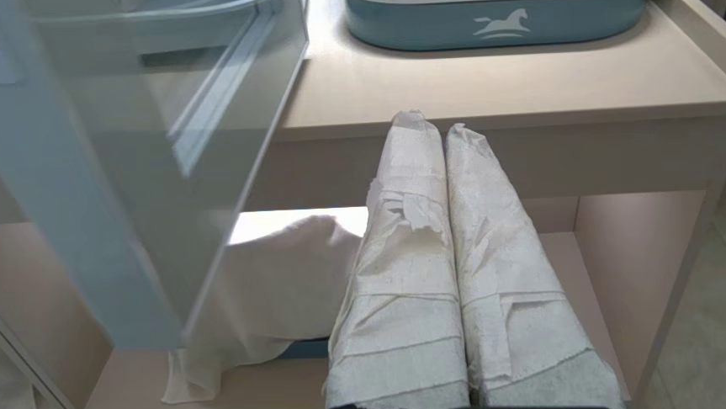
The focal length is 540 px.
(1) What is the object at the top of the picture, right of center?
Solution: A blue container
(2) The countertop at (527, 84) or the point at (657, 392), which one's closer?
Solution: The countertop at (527, 84).
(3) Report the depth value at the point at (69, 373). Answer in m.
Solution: 0.837 m.
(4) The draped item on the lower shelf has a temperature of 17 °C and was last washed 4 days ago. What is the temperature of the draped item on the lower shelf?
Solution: 17 °C
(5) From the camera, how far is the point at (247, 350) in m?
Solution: 0.850 m.
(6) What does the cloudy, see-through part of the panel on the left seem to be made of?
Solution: It seems to be made of glass or clear plastic.
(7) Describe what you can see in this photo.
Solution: Two gripper fingers wrapped in whitish material reach toward a pale cabinet with open shelf space below its top. A blue container with a white horse logo sits on top, and a pale cloth is draped in the space below. A see-through panel with a blue-grey frame stands at an angle on the left.
